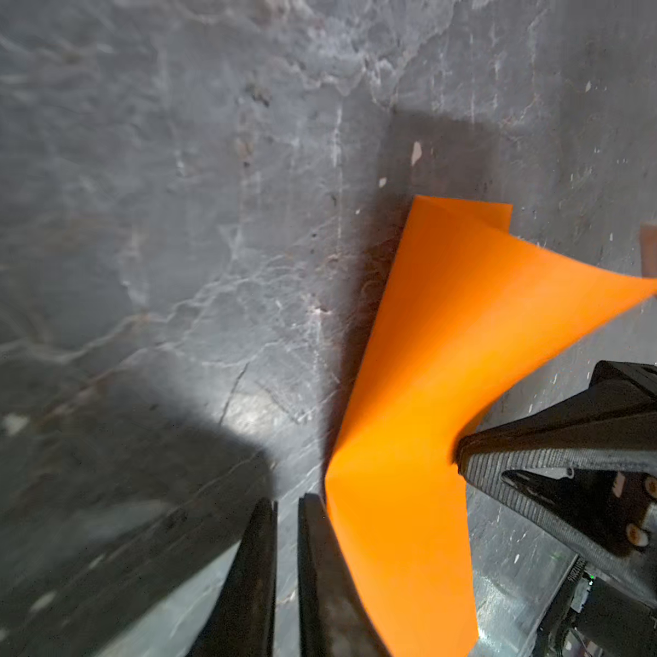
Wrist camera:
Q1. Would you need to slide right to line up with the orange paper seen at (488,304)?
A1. Yes

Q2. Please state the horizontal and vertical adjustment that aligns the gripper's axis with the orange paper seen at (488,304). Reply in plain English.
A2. It's 57 millimeters to the right and 43 millimeters up in the gripper's frame.

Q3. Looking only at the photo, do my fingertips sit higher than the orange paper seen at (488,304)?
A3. No.

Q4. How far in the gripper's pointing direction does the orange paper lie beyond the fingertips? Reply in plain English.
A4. Approx. 30 millimeters.

